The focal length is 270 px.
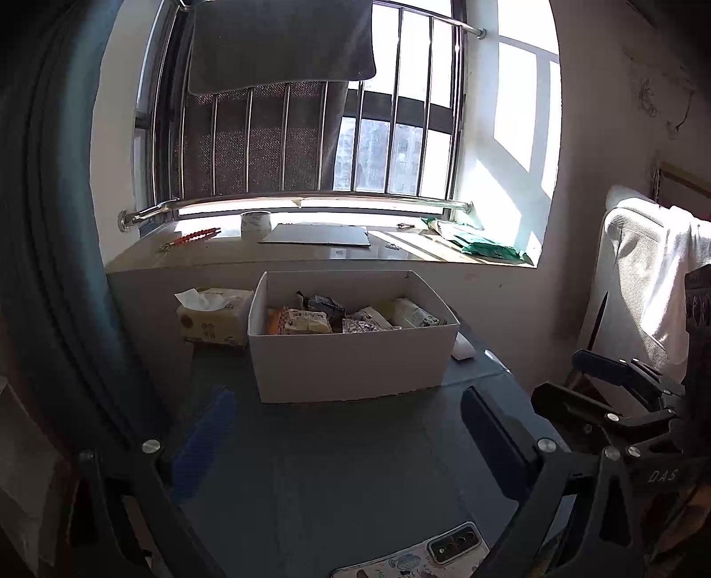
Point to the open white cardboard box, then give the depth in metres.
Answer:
(351, 360), 0.351 metres

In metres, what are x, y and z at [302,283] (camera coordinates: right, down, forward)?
(-0.089, -0.045, 0.505)

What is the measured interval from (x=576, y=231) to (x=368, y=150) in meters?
0.777

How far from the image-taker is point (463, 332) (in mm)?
574

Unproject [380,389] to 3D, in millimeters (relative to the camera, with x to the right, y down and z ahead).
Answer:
(44, 121, 390)

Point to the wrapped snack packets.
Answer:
(311, 321)

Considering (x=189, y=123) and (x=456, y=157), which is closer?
(x=189, y=123)

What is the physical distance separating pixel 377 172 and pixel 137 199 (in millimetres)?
864

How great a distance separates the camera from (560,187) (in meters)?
0.561

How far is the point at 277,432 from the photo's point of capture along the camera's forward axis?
325mm

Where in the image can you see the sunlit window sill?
[311,258]

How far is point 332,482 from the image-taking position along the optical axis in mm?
270

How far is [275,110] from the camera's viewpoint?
0.726 m

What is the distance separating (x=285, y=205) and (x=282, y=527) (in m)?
0.963

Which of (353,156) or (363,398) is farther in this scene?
(353,156)

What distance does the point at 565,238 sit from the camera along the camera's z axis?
64.9 centimetres

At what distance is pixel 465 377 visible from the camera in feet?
1.450

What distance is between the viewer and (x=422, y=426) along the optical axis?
349mm

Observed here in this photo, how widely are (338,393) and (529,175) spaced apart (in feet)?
2.738

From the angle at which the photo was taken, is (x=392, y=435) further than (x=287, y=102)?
No
